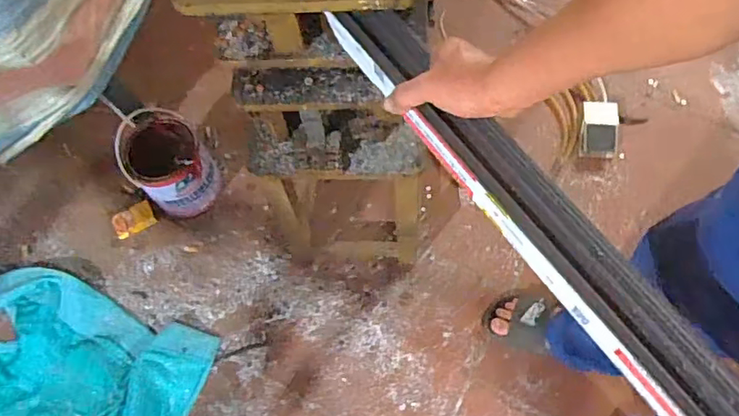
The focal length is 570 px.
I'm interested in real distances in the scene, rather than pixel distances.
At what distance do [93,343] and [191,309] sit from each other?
0.22 metres

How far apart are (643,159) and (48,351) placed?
138.9 centimetres

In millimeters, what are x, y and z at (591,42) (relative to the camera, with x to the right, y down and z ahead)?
(152, -113, 387)

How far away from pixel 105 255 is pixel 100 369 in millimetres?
258

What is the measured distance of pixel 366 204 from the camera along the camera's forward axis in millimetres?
1319

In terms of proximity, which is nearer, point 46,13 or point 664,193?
point 46,13

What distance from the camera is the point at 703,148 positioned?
1276 mm

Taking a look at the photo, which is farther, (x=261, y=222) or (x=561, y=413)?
(x=261, y=222)

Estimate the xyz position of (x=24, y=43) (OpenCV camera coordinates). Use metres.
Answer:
(-0.614, -0.293, 1.010)

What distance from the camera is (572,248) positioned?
49.8 centimetres

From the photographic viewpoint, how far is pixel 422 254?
1266mm

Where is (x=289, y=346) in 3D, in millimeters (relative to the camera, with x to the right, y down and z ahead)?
(-171, 295, 1210)

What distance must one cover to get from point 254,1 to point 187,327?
2.833 ft

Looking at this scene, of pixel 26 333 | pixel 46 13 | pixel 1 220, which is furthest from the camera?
pixel 1 220

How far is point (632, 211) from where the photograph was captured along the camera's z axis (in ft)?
4.21

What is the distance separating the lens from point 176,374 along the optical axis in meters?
1.19

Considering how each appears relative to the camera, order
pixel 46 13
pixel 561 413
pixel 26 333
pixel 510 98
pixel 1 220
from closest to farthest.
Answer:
1. pixel 510 98
2. pixel 46 13
3. pixel 561 413
4. pixel 26 333
5. pixel 1 220

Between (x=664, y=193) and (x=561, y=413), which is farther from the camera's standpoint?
(x=664, y=193)

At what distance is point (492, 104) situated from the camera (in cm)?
49.6

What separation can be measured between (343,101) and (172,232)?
74.3 centimetres

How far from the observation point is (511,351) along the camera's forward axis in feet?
3.81

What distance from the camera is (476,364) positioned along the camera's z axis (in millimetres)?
1158

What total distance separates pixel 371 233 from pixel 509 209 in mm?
779
